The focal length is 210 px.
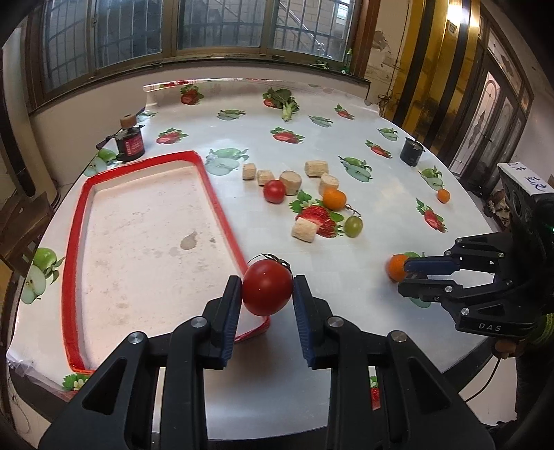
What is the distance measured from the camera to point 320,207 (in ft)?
1.03

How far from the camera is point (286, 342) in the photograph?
0.596ft

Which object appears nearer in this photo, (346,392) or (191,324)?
(346,392)

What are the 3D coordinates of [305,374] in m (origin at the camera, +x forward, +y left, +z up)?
(0.161, -0.037, -0.136)

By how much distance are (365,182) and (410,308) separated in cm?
25.2

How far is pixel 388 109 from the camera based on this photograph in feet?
4.23

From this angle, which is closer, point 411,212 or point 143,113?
point 411,212

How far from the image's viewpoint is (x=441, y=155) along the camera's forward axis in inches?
48.49

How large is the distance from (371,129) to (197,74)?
1.12 m

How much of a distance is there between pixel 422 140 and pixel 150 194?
5.569 feet

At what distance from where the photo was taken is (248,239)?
0.26 m

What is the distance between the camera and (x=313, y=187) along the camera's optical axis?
0.34m

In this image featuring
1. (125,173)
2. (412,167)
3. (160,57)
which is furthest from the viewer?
(160,57)

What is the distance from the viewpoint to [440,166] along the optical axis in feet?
1.45

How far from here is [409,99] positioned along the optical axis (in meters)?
1.08

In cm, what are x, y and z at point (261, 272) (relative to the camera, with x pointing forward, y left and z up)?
(11.8, 0.3, -2.6)

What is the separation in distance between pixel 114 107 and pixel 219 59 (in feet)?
2.67
